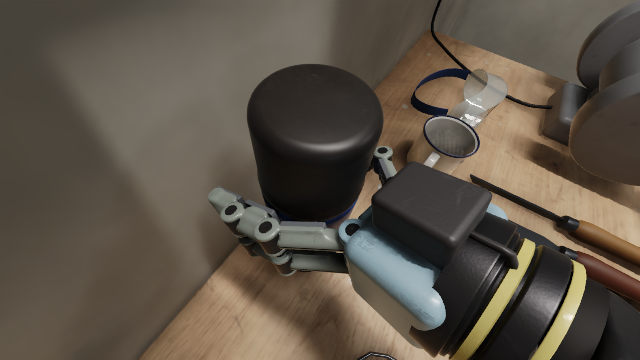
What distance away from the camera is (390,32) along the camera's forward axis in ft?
1.360

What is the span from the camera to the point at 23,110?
0.289ft

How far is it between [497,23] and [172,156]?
1.871m

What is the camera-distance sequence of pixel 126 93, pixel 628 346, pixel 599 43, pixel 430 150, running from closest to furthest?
pixel 628 346 → pixel 126 93 → pixel 430 150 → pixel 599 43

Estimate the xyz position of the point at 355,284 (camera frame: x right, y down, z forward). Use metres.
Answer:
(0.019, 0.056, 0.123)

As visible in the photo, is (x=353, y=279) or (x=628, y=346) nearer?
(x=628, y=346)

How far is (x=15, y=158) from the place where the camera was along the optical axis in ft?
0.305

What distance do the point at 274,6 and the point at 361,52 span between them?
219mm

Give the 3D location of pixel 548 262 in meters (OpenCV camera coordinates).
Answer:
(0.080, 0.029, 0.080)

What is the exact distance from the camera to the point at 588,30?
1166 millimetres

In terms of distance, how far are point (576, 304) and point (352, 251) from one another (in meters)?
0.073

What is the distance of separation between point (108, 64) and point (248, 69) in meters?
0.088

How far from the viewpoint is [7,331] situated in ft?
0.412

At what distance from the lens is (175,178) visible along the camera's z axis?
0.555 feet

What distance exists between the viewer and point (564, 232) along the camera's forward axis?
378 mm

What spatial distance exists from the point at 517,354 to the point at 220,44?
20.0 cm

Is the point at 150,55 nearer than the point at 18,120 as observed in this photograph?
No

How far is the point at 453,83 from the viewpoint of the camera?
56.4cm

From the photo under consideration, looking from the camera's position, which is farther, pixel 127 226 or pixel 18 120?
pixel 127 226

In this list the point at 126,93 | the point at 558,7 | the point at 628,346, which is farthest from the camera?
the point at 558,7

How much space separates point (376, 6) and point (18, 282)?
0.413 meters

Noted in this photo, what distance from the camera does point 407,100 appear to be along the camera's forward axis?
0.519 m

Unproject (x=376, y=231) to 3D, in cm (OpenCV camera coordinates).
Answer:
(2.7, 2.4, 10.7)
